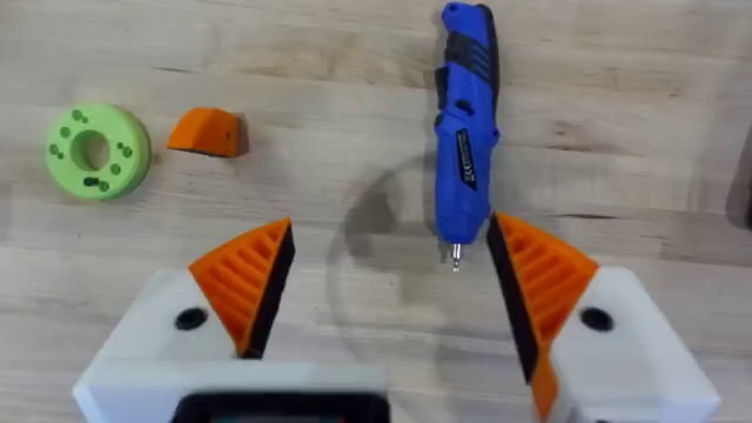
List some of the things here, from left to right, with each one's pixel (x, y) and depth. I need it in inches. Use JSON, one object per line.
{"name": "green plastic ring", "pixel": [65, 156], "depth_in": 15.5}
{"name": "orange plastic part", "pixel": [212, 132], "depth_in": 13.8}
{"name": "blue electric screwdriver", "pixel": [467, 133], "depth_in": 13.9}

